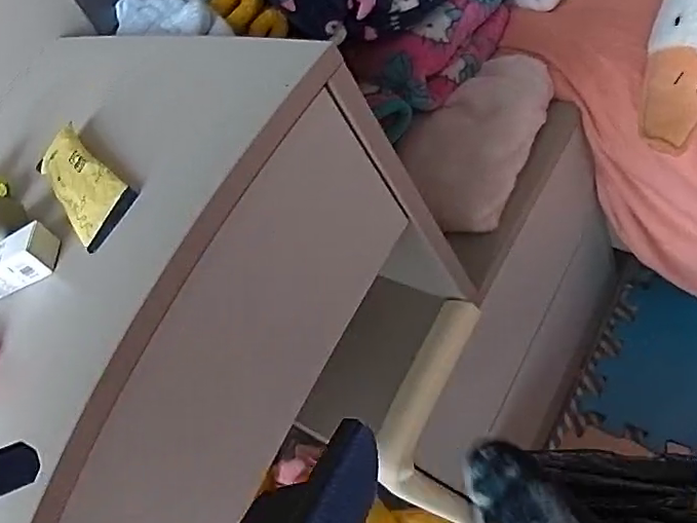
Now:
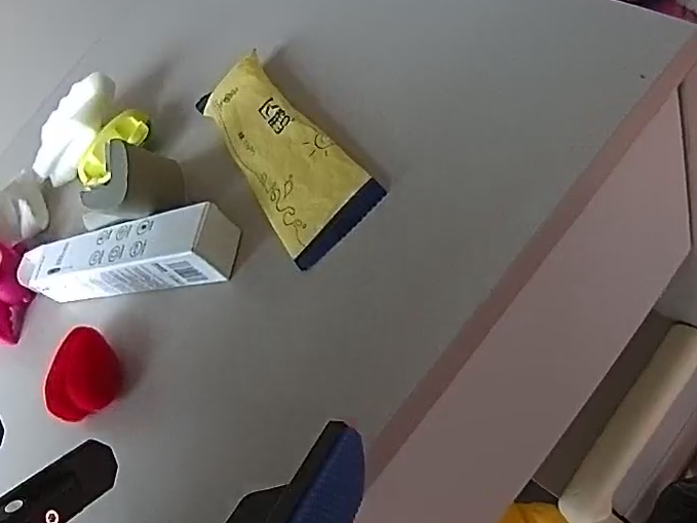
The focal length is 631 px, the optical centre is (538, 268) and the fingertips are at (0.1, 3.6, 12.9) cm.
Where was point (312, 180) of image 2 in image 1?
[96, 196]
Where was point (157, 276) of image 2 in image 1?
[10, 279]
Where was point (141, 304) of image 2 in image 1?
[2, 304]
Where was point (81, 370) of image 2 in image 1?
out of view
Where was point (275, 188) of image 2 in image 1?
[76, 206]
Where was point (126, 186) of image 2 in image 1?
out of view
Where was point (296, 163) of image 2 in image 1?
[87, 188]
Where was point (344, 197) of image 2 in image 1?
[113, 202]
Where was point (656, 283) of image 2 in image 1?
[377, 256]
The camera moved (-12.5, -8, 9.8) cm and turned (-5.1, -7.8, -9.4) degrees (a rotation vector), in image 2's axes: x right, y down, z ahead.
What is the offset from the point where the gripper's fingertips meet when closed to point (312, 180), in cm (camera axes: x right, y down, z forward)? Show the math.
In image 1: (96, 196)
Lens distortion: too large to triangulate
Estimated depth ≈ 25.7 cm
Right of the camera ≈ -9.7 cm
Down from the camera ≈ -3.8 cm
From the fingertips = (right, down, depth) − fingertips = (-9.7, -3.8, 25.7) − (0.1, 3.6, 12.9) = (-9.8, -7.4, 12.8) cm
Between the fingers? no
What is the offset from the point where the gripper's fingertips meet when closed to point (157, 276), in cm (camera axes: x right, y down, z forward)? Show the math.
In image 1: (10, 279)
Lens distortion: too large to triangulate
Estimated depth ≈ 25.5 cm
Right of the camera ≈ -17.7 cm
Down from the camera ≈ 0.4 cm
From the fingertips = (right, down, depth) − fingertips = (-17.7, 0.4, 25.5) − (0.1, 3.6, 12.9) = (-17.8, -3.2, 12.6) cm
Between the fingers? no
